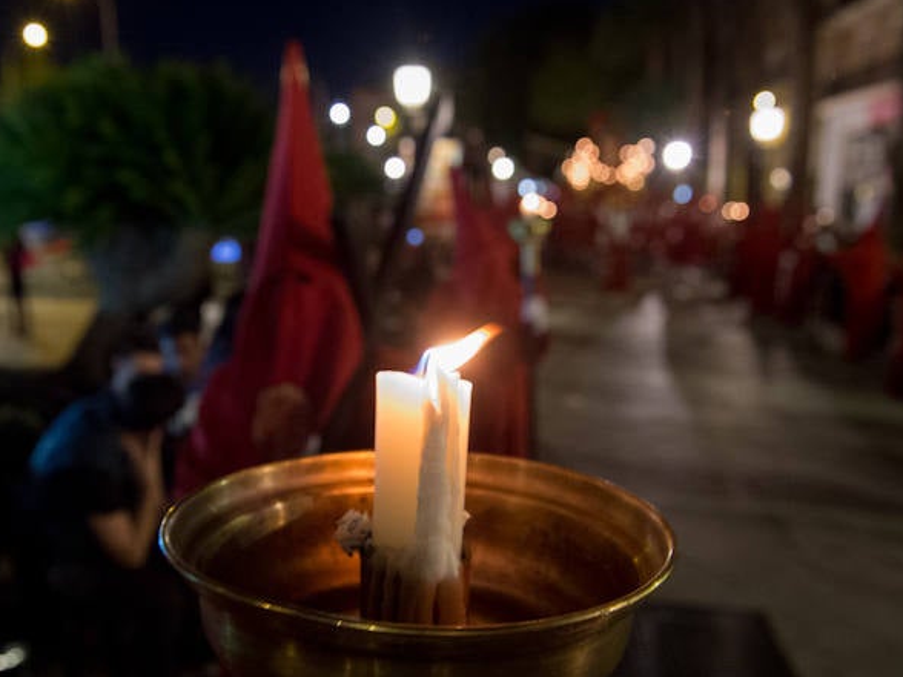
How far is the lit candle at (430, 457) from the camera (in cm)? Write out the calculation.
Edges: (439, 344), (408, 622)
Actual span: about 20.3 cm
Apparent span = sqrt((439 - 408)^2 + (622 - 344)^2) = 280 px
Focal length: about 940 px
Depth = focal length * actual span / apparent span = 940 * 20.3 / 280 = 68.2 cm
